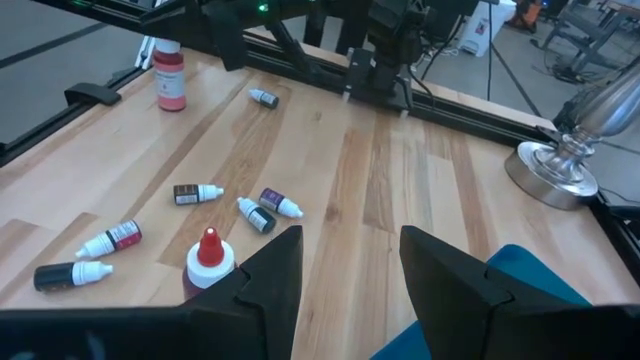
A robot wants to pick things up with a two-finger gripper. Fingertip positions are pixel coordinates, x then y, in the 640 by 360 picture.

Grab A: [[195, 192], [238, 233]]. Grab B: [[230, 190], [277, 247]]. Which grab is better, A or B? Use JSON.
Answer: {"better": "B", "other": "misses"}

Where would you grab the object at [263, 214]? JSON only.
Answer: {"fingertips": [[230, 198], [276, 238]]}

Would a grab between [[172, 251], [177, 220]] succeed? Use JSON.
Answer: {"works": false, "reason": "misses"}

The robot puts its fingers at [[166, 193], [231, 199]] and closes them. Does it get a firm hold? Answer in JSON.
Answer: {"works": true}

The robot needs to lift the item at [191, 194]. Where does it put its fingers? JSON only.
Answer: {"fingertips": [[174, 179], [219, 216]]}

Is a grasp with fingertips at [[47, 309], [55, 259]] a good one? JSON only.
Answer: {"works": true}

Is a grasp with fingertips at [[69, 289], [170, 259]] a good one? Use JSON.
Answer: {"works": false, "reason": "finger_hits_object"}

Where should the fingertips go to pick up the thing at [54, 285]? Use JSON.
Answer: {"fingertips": [[16, 296], [130, 264]]}

